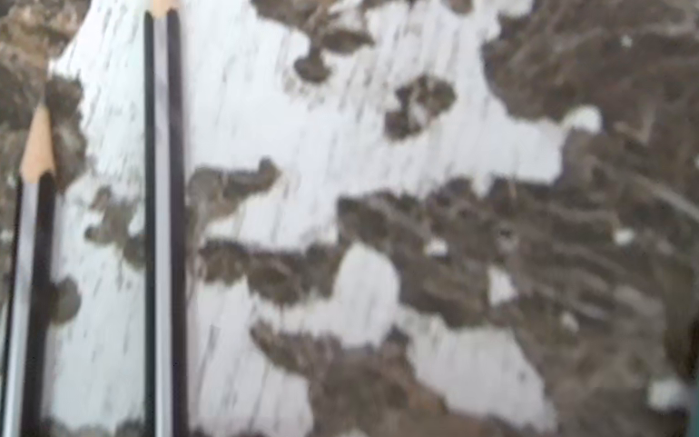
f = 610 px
(1) Depth to pixel [607, 259], please. Tell me briefly.
Solution: 12.1 cm from the camera.
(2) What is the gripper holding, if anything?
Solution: Nothing that can be seen.
(3) Could you check which is nearer to the camera, the point located at [475, 27] or the black pencil located at [164, 216]? Answer in a sentence.
Solution: Pretty sure it's the black pencil.
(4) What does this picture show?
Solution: Two striped dark and silver pencils lie on the left side of a mottled brown and white surface.
(5) the depth at pixel [481, 240]? Tell me briefly.
Solution: 11.7 cm or so.
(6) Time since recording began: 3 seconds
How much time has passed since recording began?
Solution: 3 seconds have passed since recording began.
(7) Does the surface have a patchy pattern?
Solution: Yes, the surface has a patchy pattern.
